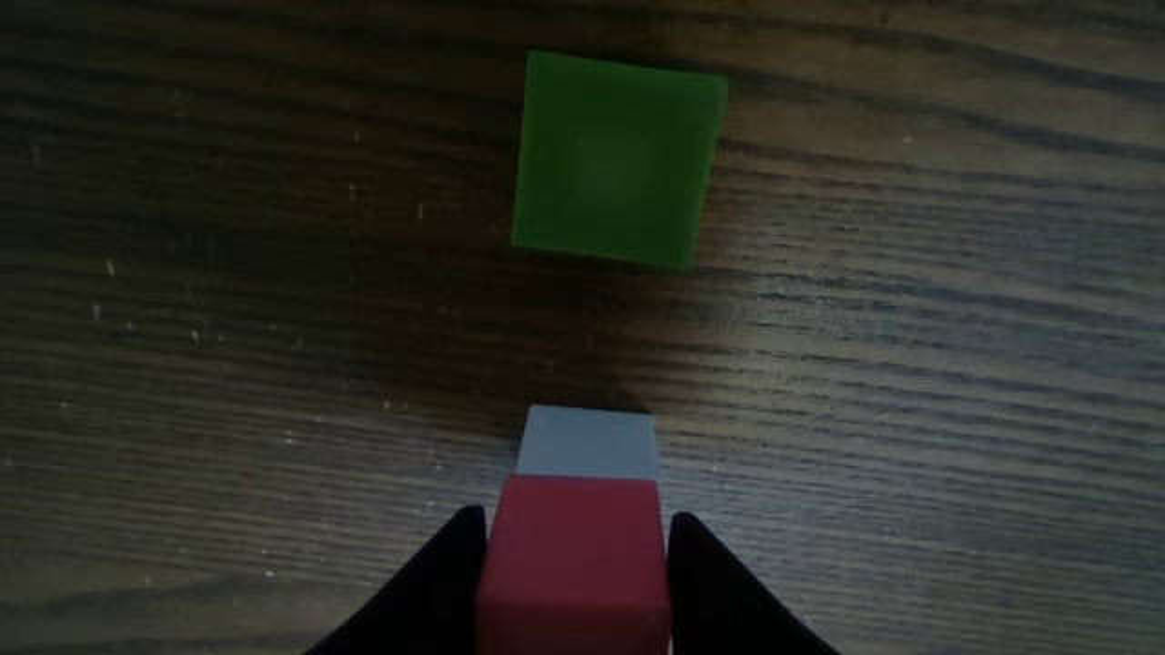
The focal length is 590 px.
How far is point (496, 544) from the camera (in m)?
0.083
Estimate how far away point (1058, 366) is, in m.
0.114
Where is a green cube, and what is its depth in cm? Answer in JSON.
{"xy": [621, 120], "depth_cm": 7.7}
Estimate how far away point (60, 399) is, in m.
0.129
